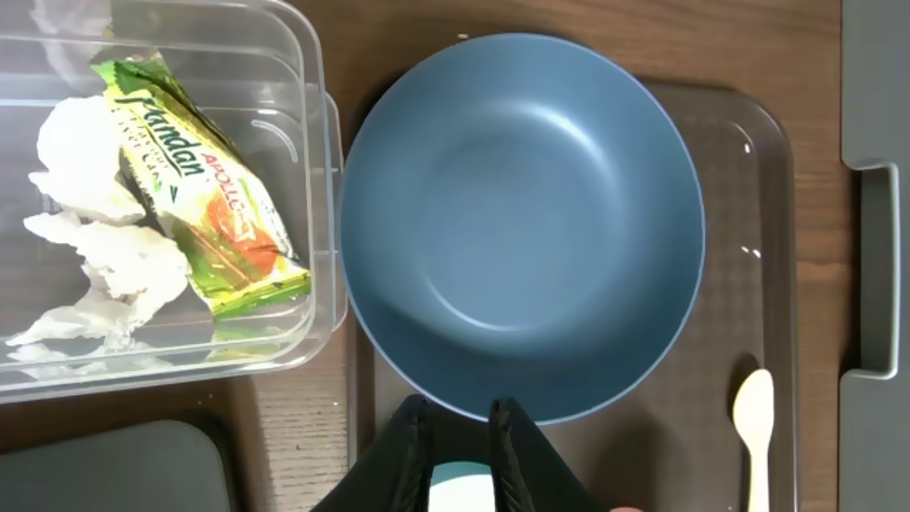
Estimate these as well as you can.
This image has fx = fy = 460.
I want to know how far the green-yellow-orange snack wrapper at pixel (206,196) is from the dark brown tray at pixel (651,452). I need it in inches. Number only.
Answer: 12.2
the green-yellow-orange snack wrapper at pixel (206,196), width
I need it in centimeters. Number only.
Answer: 5.0
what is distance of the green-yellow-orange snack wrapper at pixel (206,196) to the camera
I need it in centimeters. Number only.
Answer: 23.0
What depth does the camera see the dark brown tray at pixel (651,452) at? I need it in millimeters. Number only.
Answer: 305
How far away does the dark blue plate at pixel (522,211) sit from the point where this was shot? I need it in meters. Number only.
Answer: 0.286
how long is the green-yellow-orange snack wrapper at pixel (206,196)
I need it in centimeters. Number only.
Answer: 12.3
